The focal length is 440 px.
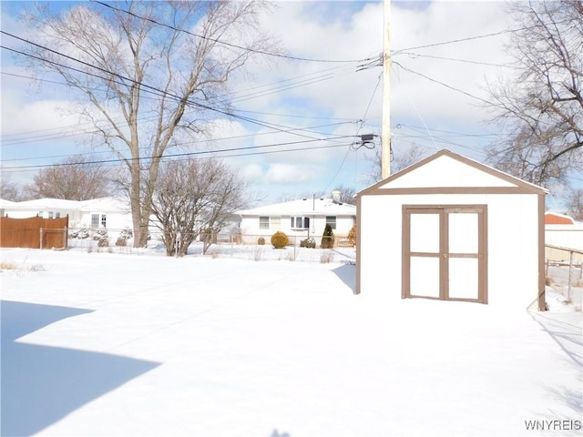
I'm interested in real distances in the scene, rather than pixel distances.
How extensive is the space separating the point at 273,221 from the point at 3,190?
5067cm

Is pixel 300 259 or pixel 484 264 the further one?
pixel 300 259

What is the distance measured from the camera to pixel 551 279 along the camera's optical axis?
13.6 m

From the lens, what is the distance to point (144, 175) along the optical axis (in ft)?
80.4

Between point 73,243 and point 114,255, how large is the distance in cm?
1141

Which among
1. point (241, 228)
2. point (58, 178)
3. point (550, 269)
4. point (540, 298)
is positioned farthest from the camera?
point (58, 178)

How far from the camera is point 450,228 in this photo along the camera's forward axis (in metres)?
9.59

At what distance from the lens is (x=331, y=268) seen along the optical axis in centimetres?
1711

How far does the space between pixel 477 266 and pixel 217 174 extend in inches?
573

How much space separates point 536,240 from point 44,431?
8.87 m

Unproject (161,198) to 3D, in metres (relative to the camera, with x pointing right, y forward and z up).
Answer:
(-6.22, 21.17, 0.94)

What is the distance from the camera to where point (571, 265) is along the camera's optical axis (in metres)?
10.4

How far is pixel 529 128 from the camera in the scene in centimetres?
1897

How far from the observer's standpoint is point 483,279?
9.21 m

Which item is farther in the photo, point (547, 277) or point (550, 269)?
point (550, 269)

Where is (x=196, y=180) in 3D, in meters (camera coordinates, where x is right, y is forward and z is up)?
(-4.53, 21.03, 1.80)

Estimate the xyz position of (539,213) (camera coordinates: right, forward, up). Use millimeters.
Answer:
(4986, 8875, 101)

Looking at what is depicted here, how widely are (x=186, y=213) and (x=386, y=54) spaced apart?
12072 mm

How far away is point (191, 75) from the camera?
2864 cm

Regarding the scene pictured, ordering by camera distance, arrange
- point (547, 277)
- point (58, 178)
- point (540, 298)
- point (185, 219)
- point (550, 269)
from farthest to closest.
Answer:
point (58, 178) → point (185, 219) → point (550, 269) → point (547, 277) → point (540, 298)

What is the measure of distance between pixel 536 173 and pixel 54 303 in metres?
19.0

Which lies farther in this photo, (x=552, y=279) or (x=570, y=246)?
(x=570, y=246)

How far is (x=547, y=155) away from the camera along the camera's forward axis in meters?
18.8
